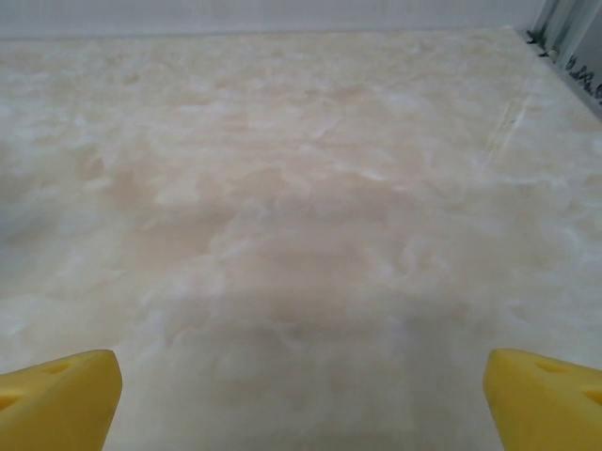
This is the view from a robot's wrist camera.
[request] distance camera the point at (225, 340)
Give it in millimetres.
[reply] 171
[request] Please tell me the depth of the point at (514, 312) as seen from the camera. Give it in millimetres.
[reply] 178
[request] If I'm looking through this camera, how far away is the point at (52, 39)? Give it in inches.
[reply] 14.6
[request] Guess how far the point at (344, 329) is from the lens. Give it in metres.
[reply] 0.173
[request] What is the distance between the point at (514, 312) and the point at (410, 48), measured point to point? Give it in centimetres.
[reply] 27.8
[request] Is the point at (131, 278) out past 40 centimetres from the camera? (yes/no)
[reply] no
